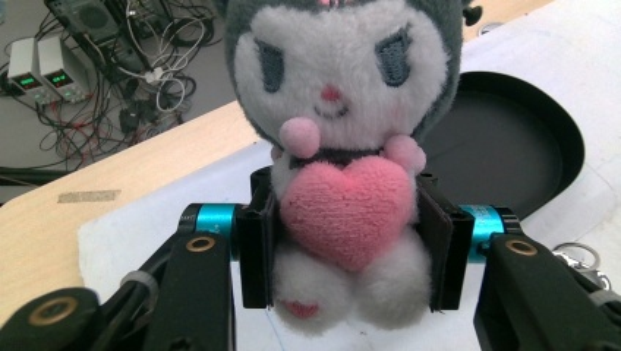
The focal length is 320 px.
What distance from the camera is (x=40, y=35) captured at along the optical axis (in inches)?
51.32

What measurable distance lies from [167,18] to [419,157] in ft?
5.32

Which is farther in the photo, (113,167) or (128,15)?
(128,15)

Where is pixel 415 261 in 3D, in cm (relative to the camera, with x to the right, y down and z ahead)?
(2.6, 2.1, 7.8)

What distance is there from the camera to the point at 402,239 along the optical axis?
3.20 inches

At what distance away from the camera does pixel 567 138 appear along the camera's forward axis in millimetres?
309

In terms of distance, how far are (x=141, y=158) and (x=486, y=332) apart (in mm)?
377

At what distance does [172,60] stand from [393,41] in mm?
1471

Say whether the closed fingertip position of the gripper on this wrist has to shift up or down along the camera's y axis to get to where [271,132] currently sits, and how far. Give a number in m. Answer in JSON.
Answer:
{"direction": "up", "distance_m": 0.019}

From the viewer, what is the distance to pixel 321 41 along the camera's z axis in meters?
0.07

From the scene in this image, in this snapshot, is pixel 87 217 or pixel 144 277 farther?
pixel 87 217

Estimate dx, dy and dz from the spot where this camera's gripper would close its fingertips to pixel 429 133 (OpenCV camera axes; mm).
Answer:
(117, -52, 223)

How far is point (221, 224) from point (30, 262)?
346mm

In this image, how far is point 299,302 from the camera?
75 mm

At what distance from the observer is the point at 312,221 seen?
0.07 meters

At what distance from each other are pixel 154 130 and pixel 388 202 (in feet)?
4.09

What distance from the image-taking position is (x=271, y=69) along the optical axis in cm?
7.9

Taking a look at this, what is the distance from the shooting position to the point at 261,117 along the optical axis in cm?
8.5

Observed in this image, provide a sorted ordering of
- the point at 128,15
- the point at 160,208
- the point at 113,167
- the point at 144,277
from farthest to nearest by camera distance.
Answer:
the point at 128,15
the point at 113,167
the point at 160,208
the point at 144,277

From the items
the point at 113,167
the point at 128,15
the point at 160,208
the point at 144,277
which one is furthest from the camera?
the point at 128,15

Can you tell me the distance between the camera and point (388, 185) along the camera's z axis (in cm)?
7.5

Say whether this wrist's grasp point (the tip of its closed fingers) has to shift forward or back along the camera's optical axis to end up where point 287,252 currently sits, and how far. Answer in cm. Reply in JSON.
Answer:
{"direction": "back", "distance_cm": 3.2}

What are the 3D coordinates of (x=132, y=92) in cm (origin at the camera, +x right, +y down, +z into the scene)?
(-70.0, -32.5, 124.1)

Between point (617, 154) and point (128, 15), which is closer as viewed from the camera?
point (617, 154)

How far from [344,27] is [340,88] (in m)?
0.01

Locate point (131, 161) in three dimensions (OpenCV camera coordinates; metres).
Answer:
(-0.205, -0.016, 0.361)

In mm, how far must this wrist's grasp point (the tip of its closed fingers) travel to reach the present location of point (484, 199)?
241
